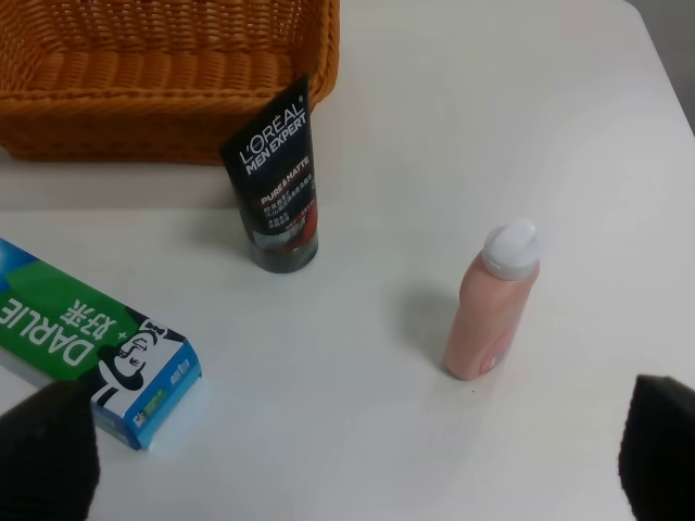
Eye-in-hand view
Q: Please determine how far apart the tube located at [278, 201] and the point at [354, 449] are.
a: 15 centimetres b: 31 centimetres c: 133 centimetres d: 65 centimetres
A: a
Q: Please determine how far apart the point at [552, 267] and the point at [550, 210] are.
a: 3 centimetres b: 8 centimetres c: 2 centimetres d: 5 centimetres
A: d
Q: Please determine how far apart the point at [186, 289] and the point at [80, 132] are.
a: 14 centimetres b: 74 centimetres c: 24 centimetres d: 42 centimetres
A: a
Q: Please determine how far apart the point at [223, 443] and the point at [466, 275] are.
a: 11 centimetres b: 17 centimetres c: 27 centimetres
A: b
